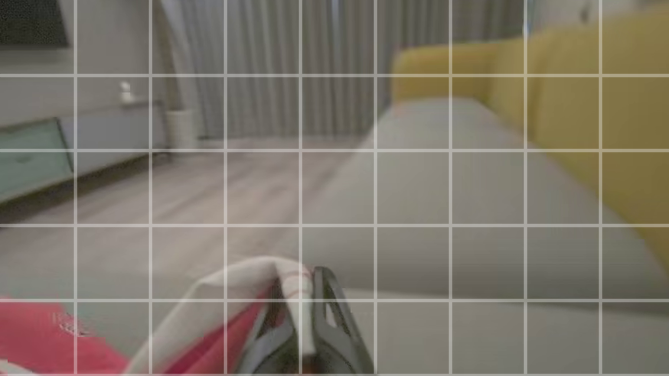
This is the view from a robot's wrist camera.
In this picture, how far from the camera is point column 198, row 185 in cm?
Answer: 230.7cm
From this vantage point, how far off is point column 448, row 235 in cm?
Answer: 57.0cm
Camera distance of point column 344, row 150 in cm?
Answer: 304.9cm
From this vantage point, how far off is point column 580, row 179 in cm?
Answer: 92.1cm
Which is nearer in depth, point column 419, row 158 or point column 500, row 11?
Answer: Point column 419, row 158
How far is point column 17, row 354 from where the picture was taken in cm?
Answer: 23.8cm
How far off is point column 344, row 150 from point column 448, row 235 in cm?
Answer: 250.7cm
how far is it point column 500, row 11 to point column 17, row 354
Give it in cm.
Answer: 374.5cm
